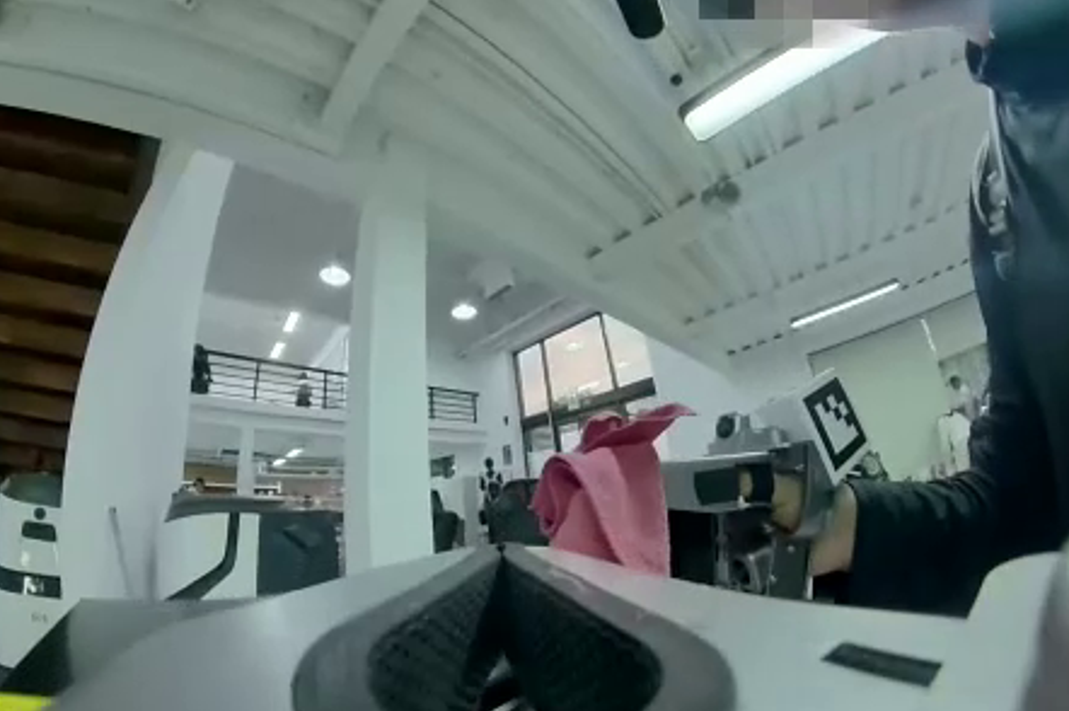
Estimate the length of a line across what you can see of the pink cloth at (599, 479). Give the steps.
True size ≈ 6.7 cm
Edges: (542, 472), (662, 488)
Size in the image = √((662 - 542)² + (488 - 472)²) = 121 px
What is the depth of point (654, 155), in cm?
171.1
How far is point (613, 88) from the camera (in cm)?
134.5
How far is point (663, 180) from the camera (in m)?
1.876
